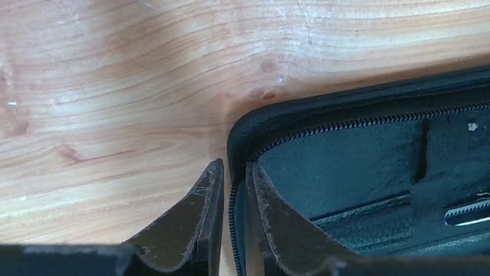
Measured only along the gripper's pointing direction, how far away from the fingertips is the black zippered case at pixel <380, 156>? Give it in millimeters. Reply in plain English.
The axial distance from the jaws to the black zippered case at pixel <380, 156> is 16 mm.
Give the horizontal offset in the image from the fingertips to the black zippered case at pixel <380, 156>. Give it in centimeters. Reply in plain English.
The horizontal offset in the image from the tool tip to the black zippered case at pixel <380, 156> is 6.0 cm to the right.
